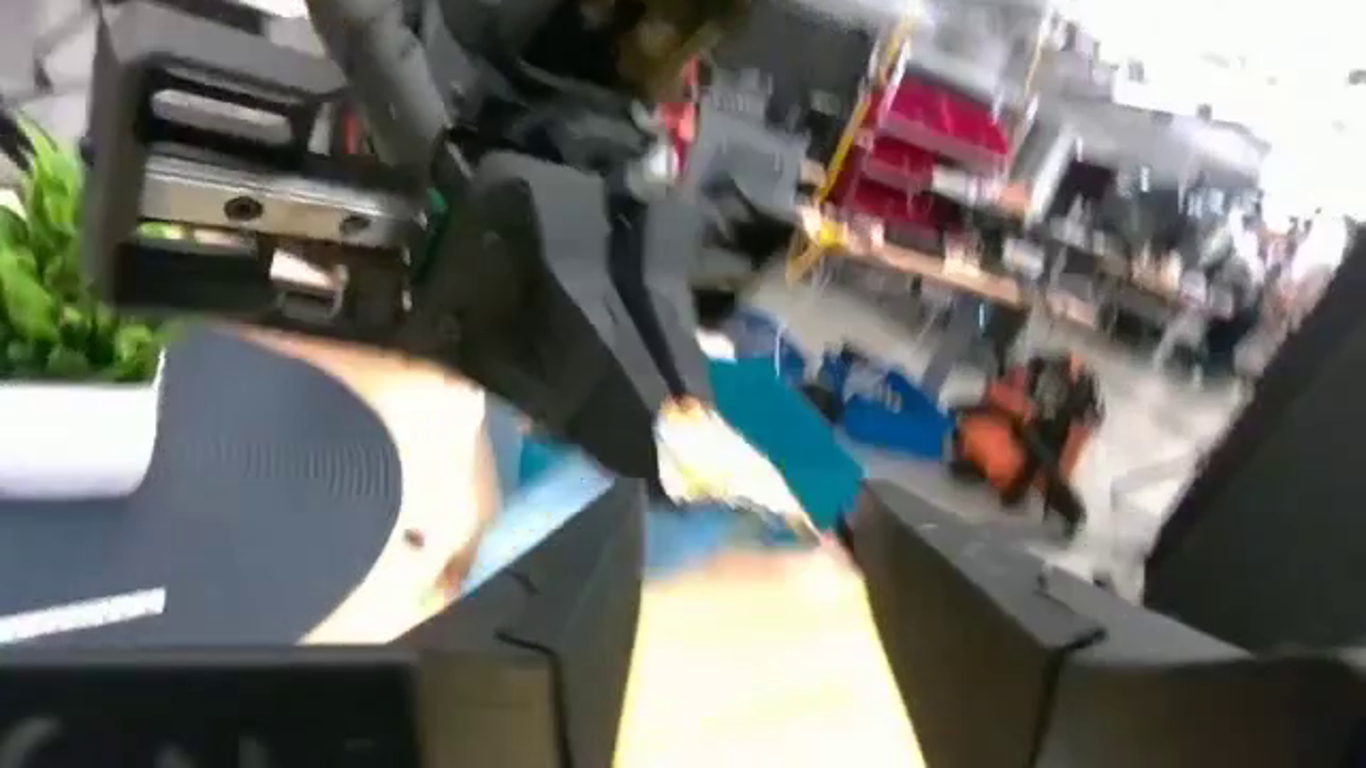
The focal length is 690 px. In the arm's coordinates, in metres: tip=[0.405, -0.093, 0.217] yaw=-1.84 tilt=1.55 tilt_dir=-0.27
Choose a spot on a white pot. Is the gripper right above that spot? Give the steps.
White pot: pixel (77, 427)
Spot straight below the gripper: below the image
Gap right in the image ≈ -0.250 m
Gap up in the image ≈ 0.182 m
Image right, in the arm's axes = (cos(yaw), sin(yaw)) = (cos(-1.84), sin(-1.84)) = (-0.266, -0.964)
Image up, in the arm's axes = (-sin(yaw), cos(yaw)) = (0.964, -0.266)
Move = gap right * image right + gap up * image up = -0.250 * (-0.266, -0.964) + 0.182 * (0.964, -0.266) = (0.242, 0.193) m
New position = tip + move = (0.405, -0.093) + (0.242, 0.193) = (0.647, 0.100) m
Length of the move = sqrt(0.242^2 + 0.193^2) = 0.310 m
Lined up (within 0.02 m)? 0.310 >= 0.02, so no
